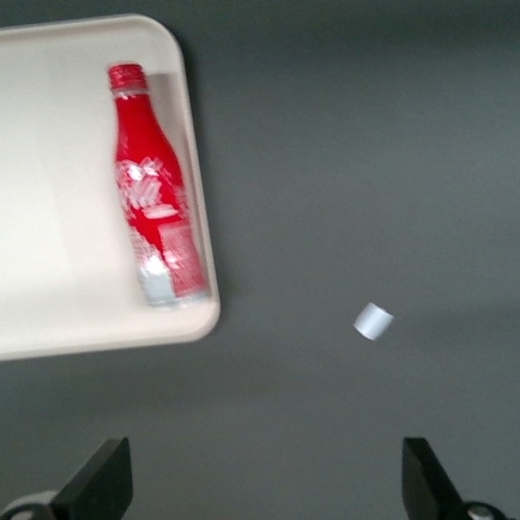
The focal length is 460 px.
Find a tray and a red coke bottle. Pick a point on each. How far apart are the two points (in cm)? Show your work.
Tray: at (17, 260), depth ≈ 40.9 cm
Red coke bottle: at (147, 170), depth ≈ 35.9 cm
Gap across the image ≈ 14.9 cm
Depth gap = 40.9 - 35.9 = 5.0 cm
Distance = sqrt(gap across the image^2 + depth gap^2) = sqrt(14.9^2 + 5.0^2) = 15.7 cm
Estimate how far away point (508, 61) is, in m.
0.38
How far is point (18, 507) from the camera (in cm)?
9.8
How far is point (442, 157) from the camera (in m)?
0.40
